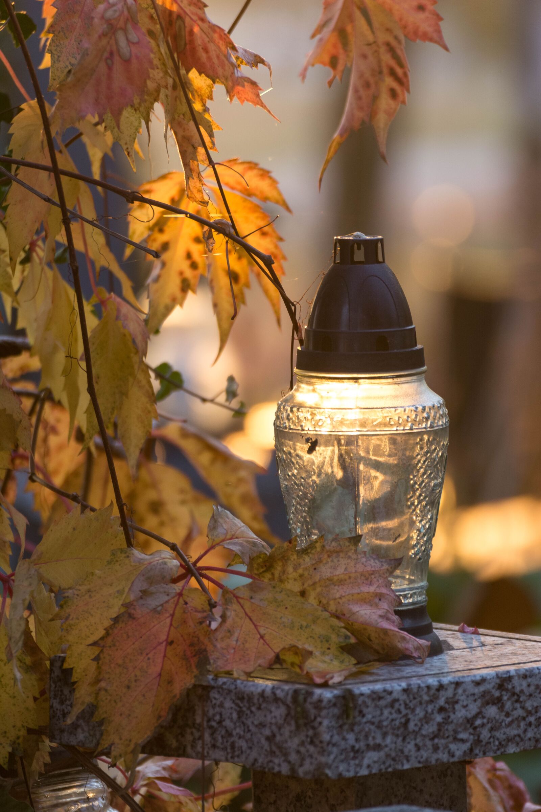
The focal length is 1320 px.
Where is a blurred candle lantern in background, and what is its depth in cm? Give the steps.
Position in the image: (366, 427)
Opposite edges: (346, 235), (434, 651)
Apparent size = √((434 - 346)² + (651 - 235)²) = 425 px
Physical size ≈ 24.3 cm
Distance = focal length · physical size / apparent size = 1320 · 24.3 / 425 = 75.5 cm
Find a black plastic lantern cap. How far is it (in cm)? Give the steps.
Position in the image: (360, 316)
Opposite edges: (357, 231), (362, 374)
Apparent size = √((362 - 357)² + (374 - 231)²) = 143 px
Physical size ≈ 8.1 cm
Distance = focal length · physical size / apparent size = 1320 · 8.1 / 143 = 74.8 cm
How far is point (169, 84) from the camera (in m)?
0.742
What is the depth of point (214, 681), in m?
0.666
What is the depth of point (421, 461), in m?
0.766
